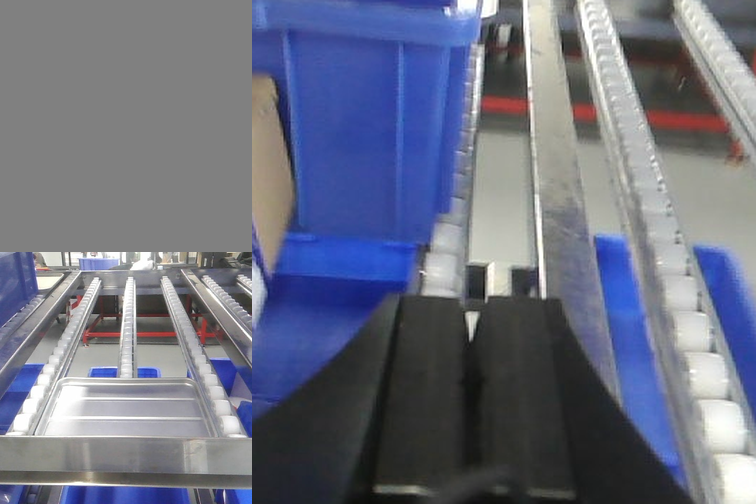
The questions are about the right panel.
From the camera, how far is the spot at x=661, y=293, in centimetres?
About 49.9 centimetres.

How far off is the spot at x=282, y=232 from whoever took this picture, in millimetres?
Approximately 424 millimetres.

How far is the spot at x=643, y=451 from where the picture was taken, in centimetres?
I'd estimate 8.4 centimetres.

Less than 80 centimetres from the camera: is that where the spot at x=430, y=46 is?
Yes

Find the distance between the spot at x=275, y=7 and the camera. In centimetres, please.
35.4 centimetres or so.

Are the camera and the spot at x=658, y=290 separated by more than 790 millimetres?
No

